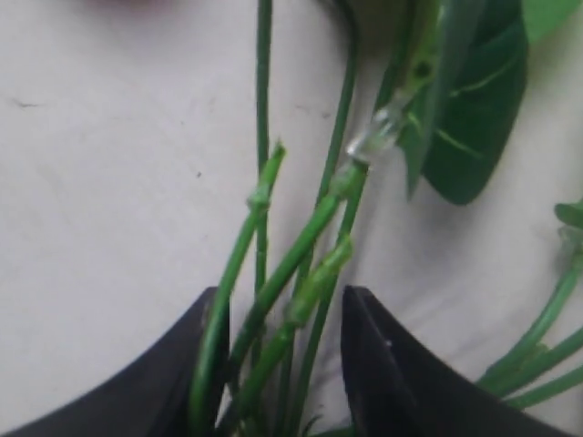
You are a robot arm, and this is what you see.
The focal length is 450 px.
Is the leaf at (x=545, y=15) left or right of the gripper, and by how much? Answer in a sentence. The left/right displacement of the leaf at (x=545, y=15) relative to the tool tip is 2.5 inches to the right.
How far is the leaf at (x=545, y=15) in front of your fingers, counting only the gripper's forward direction? Answer in a sentence. Projected onto the approach axis, the distance from the fingertips to the leaf at (x=545, y=15) comes to 0.8 inches.
In the wrist camera image, does the gripper need to move up or down to point straight at the leaf at (x=545, y=15)? Answer in a sentence. Per the wrist feed, pointing the jaws at the leaf at (x=545, y=15) needs a move up.
